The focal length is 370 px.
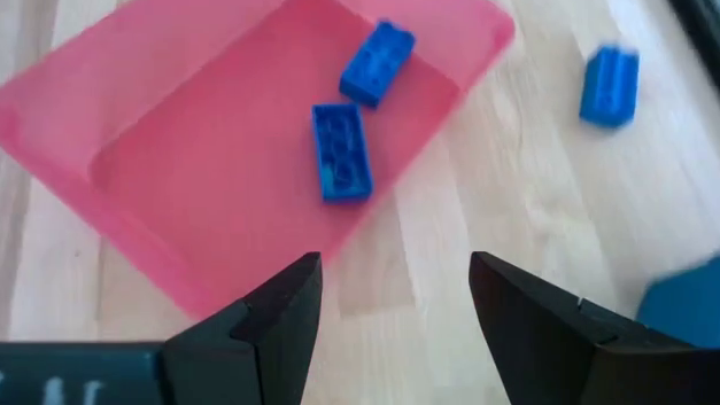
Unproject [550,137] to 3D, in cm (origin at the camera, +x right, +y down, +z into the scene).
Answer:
(14.8, -5.1, 28.7)

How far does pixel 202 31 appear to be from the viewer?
0.257 m

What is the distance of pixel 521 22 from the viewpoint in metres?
0.324

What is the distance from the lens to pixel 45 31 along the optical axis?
27.4cm

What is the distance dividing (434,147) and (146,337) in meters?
0.222

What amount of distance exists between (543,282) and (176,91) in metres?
0.272

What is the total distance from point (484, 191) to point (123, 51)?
248mm

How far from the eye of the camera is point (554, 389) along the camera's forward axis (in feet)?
0.221

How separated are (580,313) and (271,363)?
0.183 ft

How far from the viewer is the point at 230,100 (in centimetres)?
26.9

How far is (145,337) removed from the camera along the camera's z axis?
21.2 cm

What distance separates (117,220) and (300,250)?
112mm

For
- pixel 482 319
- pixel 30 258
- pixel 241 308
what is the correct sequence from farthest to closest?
pixel 30 258, pixel 482 319, pixel 241 308

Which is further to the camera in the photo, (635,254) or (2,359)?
(635,254)

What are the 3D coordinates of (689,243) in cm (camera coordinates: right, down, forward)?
(23.8, 3.0, 26.6)

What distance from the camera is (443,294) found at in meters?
0.237

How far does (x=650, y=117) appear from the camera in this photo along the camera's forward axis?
0.302 m

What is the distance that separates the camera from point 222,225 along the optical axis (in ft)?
0.778

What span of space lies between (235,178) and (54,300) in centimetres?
12.4

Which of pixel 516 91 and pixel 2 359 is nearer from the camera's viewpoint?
pixel 2 359

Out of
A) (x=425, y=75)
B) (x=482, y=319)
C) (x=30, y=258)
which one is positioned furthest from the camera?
(x=425, y=75)

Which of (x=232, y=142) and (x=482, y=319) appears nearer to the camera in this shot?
(x=482, y=319)

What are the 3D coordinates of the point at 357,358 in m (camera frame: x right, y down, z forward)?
(-0.001, 0.092, 0.219)
